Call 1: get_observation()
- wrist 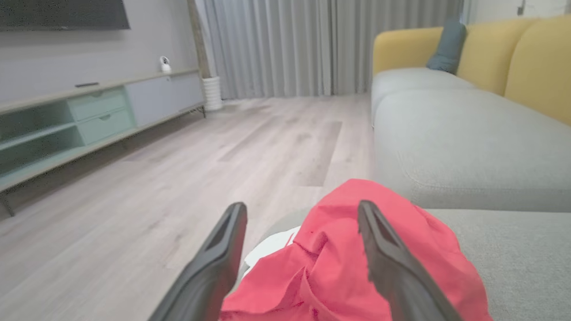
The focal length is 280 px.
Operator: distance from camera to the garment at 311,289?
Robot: 0.7 ft
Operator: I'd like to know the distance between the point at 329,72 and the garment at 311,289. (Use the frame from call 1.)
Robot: 11.8 ft
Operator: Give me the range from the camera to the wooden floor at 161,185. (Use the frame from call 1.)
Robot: 5.1 ft
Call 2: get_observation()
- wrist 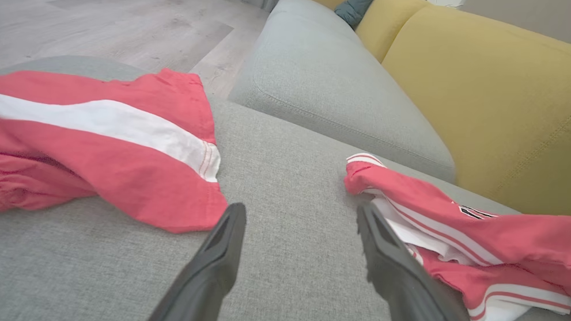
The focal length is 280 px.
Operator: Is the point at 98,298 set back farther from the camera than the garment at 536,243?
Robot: no
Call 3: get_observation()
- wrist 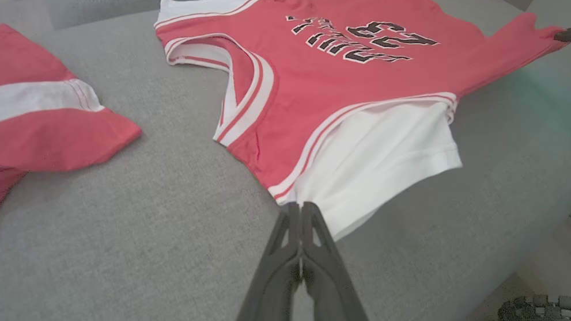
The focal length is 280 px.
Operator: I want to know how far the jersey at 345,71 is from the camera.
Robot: 0.9 ft
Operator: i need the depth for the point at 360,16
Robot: 1.3 ft
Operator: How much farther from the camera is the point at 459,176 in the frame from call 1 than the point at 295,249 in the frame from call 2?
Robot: 1.2 ft
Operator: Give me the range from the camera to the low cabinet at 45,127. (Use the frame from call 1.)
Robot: 5.4 ft
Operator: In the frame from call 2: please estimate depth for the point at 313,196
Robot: 0.9 ft
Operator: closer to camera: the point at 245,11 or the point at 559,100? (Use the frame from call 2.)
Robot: the point at 559,100
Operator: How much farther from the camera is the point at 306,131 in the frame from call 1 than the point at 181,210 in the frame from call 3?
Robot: 6.7 ft
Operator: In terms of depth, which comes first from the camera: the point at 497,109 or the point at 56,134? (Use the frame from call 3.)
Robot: the point at 56,134
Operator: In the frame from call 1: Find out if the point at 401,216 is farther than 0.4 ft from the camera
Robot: yes
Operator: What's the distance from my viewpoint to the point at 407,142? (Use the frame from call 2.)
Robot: 2.0 ft
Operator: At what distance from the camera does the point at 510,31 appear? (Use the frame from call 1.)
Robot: 4.5 ft
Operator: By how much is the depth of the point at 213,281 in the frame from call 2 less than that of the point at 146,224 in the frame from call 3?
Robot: 0.4 ft
